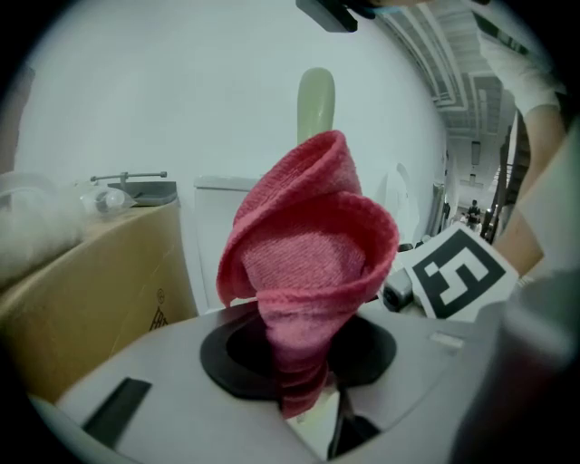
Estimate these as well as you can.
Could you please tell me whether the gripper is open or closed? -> Closed, pinching something.
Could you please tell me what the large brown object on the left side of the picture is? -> A cardboard box.
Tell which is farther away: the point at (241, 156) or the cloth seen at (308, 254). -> The point at (241, 156)
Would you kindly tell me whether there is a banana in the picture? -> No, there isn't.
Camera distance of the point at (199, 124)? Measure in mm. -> 339 millimeters
